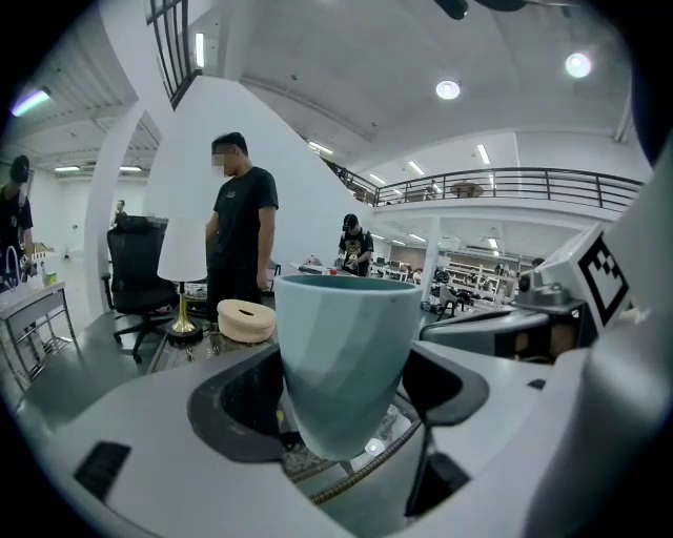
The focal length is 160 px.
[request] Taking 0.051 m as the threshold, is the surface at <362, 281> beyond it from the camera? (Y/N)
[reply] Y.
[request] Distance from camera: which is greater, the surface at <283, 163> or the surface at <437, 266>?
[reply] The surface at <437, 266>, it's more distant.
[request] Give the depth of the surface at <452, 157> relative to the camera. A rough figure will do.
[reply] Roughly 4.1 m from the viewpoint.
